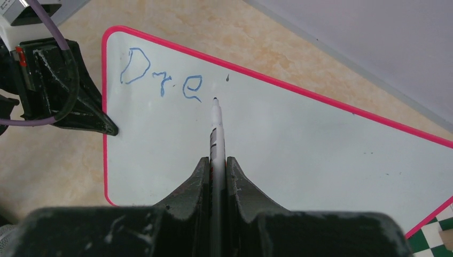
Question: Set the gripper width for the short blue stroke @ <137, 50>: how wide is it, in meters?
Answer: 0.024 m

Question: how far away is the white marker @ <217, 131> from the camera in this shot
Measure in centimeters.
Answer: 15.7 cm

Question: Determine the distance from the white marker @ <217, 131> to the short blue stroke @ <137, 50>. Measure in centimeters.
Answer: 15.4 cm

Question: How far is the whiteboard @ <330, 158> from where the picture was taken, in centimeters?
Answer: 26.1 cm

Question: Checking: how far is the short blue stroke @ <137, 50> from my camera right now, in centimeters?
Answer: 24.8 cm

